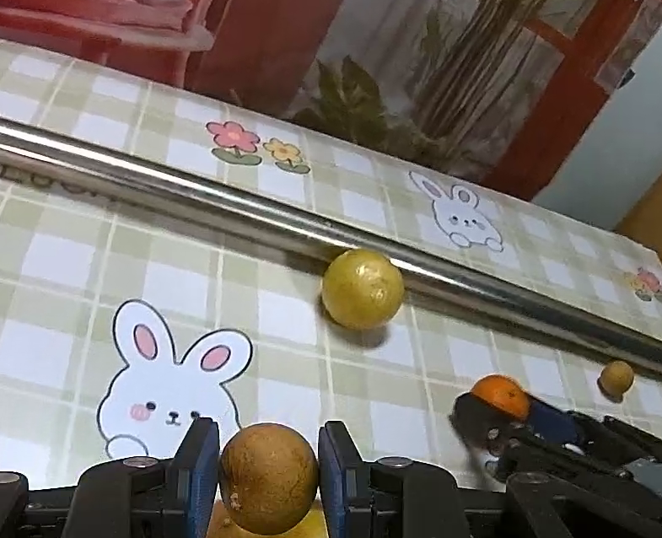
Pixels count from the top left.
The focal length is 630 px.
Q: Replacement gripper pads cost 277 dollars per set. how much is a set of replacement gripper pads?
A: A set of replacement gripper pads costs 277 dollars.
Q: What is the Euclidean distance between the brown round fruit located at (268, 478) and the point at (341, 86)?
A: roughly 60.0 centimetres
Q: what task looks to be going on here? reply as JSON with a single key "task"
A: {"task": "picking up and moving round fruits"}
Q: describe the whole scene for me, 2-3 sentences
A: A robot gripper is working over a pale plaid cloth printed with cartoon bunnies and flowers, with several round fruits in yellow, orange and brown around it. A shiny metal rod runs diagonally across the cloth, and another dark mechanical part is at the right near the orange fruit. Behind the cloth there's a reddish backdrop with some greenery.
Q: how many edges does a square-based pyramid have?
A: A square-based pyramid has 8 edges.
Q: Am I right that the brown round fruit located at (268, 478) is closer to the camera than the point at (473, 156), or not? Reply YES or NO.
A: YES
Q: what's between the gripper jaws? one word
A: Fruit
